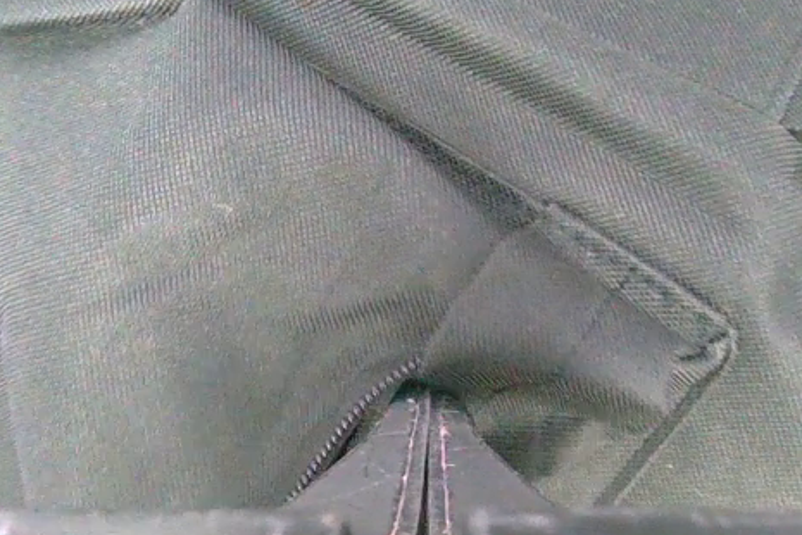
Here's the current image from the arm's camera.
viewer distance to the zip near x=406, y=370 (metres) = 0.142
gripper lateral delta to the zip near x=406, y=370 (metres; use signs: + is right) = -0.004
